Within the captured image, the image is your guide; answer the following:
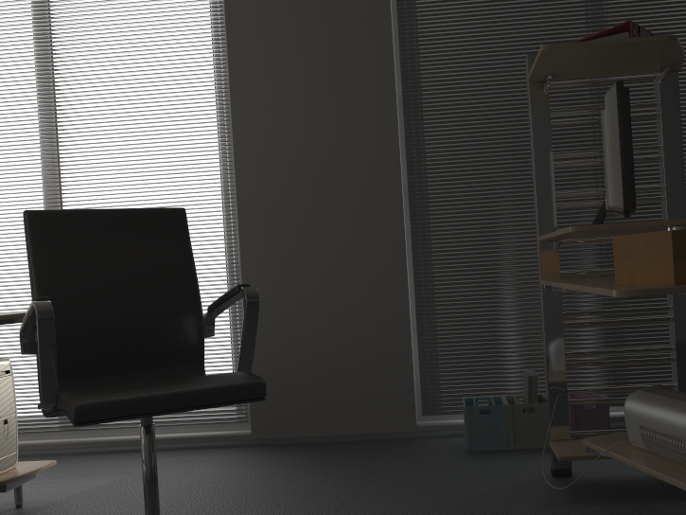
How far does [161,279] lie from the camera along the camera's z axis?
2610 mm

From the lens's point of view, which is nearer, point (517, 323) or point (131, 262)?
point (131, 262)

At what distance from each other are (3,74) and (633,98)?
3097 millimetres

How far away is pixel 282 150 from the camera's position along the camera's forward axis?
406 cm

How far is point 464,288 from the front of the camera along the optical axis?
4.01 metres

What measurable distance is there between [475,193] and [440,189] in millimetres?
169

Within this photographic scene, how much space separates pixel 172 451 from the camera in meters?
4.06

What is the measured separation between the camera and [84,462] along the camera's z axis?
394cm

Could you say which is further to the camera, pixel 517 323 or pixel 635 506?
pixel 517 323

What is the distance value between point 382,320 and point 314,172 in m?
0.78

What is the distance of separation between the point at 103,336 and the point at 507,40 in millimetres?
2479

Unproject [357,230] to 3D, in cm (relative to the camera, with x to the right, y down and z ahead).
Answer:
(7, -13, 401)

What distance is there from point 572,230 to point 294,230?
78.7 inches

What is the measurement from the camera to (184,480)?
343 cm

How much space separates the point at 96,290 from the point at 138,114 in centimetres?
203

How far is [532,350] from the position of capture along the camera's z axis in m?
3.97

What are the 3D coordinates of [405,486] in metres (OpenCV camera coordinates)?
(0.23, 0.85, 3.09)

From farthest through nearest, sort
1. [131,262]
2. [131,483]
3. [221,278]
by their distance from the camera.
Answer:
1. [221,278]
2. [131,483]
3. [131,262]

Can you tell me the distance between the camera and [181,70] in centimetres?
431

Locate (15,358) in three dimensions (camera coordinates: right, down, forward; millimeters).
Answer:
(-1687, 521, 4401)

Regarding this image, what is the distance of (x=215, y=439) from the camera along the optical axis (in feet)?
13.4

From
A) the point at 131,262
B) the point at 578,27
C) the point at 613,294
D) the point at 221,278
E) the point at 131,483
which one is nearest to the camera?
the point at 613,294
